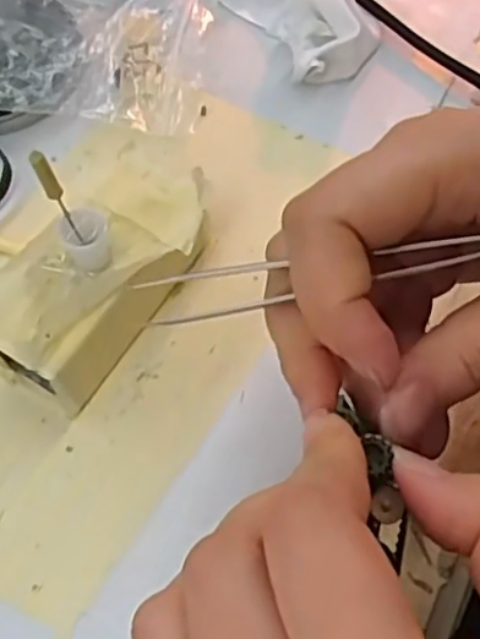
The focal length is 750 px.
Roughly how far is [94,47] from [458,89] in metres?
0.154

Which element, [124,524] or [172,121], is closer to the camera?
[124,524]

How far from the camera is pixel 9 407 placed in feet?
0.824

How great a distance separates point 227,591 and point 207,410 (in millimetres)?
111

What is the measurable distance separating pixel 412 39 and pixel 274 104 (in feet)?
0.226

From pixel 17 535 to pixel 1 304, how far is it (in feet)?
0.226

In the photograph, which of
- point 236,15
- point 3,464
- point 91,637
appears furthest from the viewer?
point 236,15

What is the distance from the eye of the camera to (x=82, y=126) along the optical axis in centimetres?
29.1

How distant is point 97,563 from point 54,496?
0.025 m

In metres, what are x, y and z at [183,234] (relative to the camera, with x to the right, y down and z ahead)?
(-0.018, -0.027, 0.239)

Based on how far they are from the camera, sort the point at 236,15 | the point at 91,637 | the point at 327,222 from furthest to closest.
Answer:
the point at 236,15 > the point at 91,637 > the point at 327,222

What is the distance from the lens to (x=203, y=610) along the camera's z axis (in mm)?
144

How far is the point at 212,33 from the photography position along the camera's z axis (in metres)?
0.318

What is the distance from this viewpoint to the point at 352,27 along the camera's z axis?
29.4cm

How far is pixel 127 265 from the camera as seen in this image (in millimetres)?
233

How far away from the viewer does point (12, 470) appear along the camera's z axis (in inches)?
9.56

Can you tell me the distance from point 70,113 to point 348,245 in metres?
0.172

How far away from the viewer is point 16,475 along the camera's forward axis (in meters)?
0.242

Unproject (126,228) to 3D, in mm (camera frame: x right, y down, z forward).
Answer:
(-36, -30, 242)

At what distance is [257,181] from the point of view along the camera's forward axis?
291 mm

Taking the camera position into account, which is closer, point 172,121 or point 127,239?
point 127,239

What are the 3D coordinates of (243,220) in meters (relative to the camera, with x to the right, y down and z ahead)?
(0.001, -0.038, 0.281)

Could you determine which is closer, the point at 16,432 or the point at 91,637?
the point at 91,637
